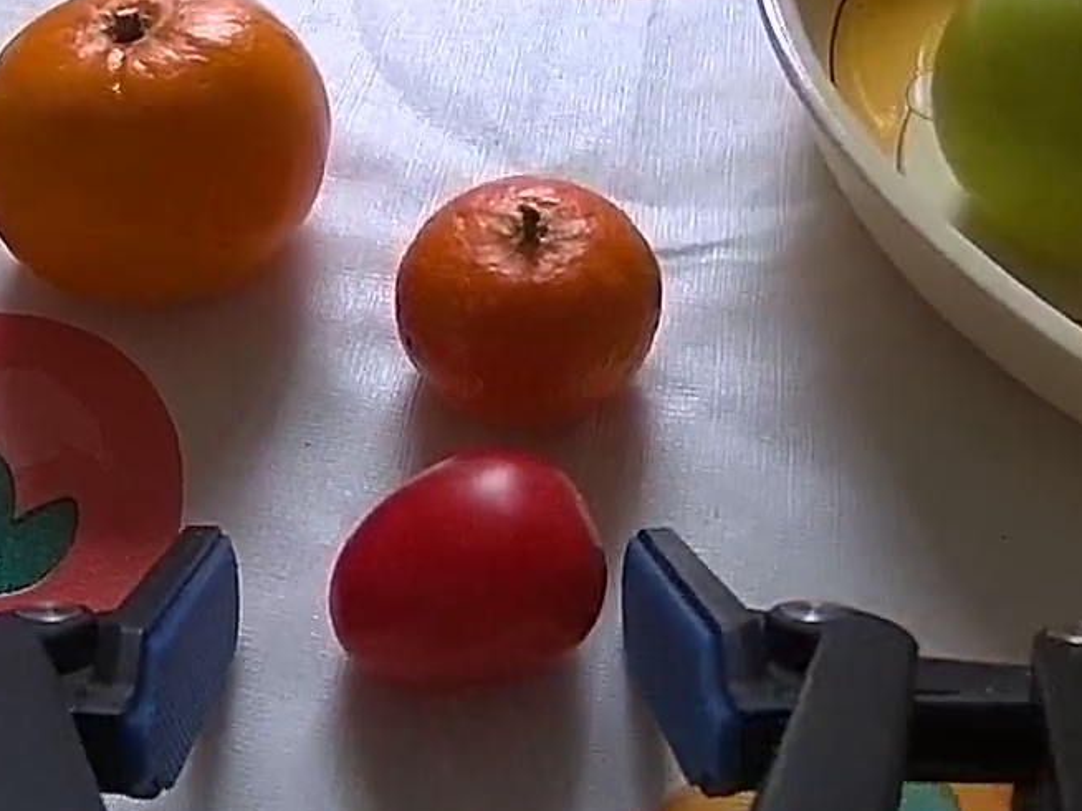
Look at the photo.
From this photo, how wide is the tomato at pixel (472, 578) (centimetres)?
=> Looks like 3.5 cm.
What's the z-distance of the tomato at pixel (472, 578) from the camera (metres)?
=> Its depth is about 0.147 m.
